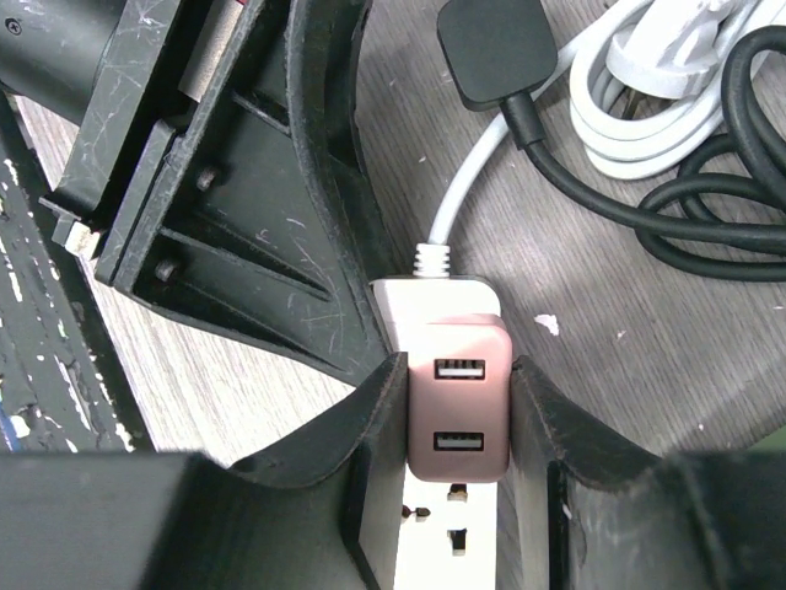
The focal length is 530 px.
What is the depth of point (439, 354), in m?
0.127
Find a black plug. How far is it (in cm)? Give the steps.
Location: (495, 31)
Edges: (447, 63), (549, 29)
Apparent span = √((549 − 447)² + (63 − 29)²) = 108 px
Actual span ≈ 3.6 cm
Depth = focal length × actual span / apparent span = 530 × 3.6 / 108 = 17.7 cm
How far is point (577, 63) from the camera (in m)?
0.178
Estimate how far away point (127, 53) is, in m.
0.121
